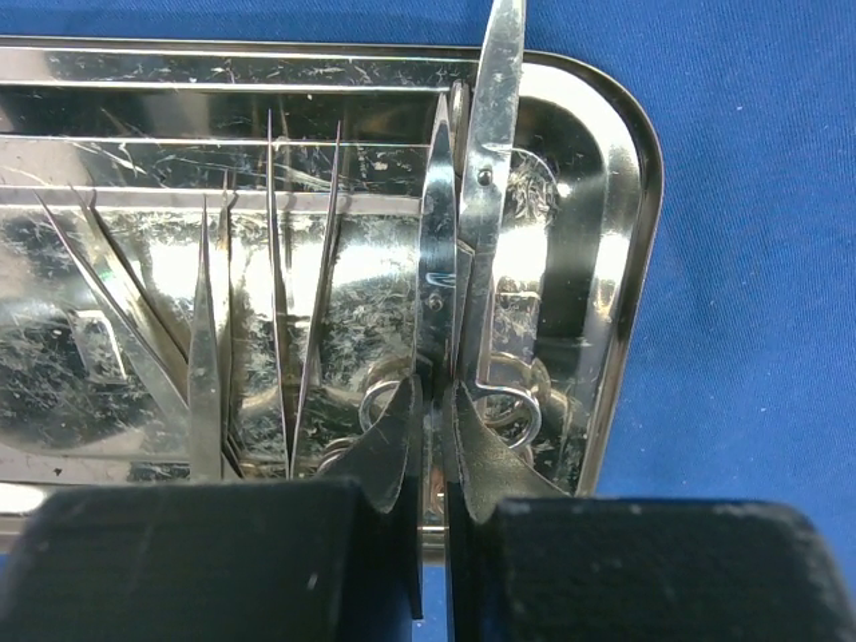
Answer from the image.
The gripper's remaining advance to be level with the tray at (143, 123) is 3.5 cm.
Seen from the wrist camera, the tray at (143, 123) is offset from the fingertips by 6.9 cm to the left.
